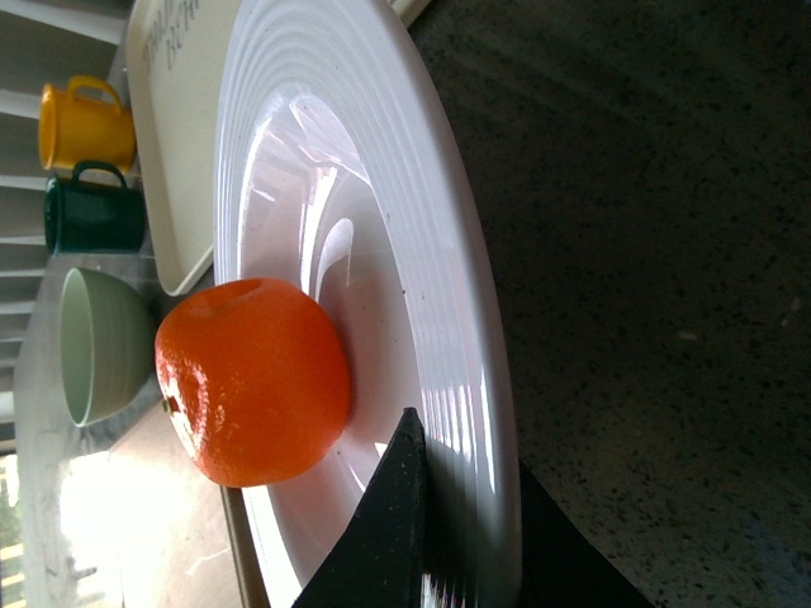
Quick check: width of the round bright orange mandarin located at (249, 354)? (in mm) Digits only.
55

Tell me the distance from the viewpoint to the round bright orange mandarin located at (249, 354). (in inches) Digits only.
5.7

